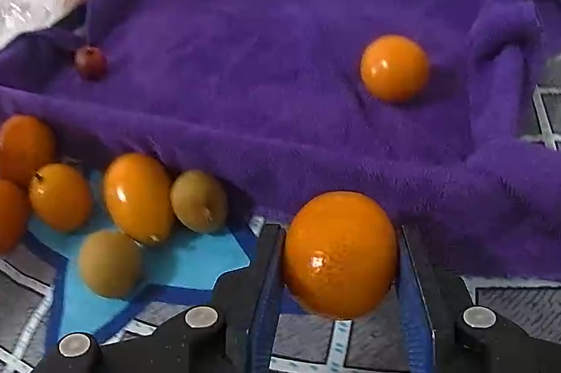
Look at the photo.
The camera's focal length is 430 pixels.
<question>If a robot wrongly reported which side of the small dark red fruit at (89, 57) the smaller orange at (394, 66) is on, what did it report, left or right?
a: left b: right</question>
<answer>a</answer>
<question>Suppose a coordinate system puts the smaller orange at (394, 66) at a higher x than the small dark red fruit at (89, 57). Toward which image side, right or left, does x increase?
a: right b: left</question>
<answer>a</answer>
